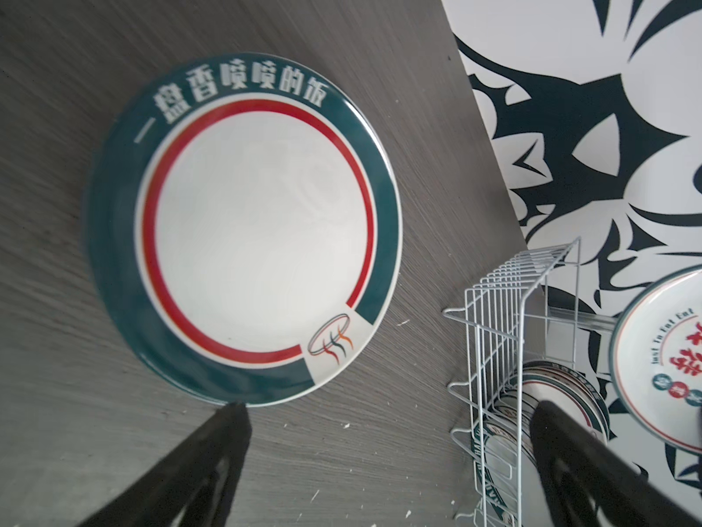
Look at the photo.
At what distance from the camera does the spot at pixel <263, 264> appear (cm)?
19.4 cm.

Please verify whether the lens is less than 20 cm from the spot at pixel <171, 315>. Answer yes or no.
Yes.

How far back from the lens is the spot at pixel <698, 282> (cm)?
25.5 cm.

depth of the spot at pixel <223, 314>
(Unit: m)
0.178 m.

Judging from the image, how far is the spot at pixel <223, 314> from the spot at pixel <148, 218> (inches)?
2.3 in.

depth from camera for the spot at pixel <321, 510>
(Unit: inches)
11.0 in.

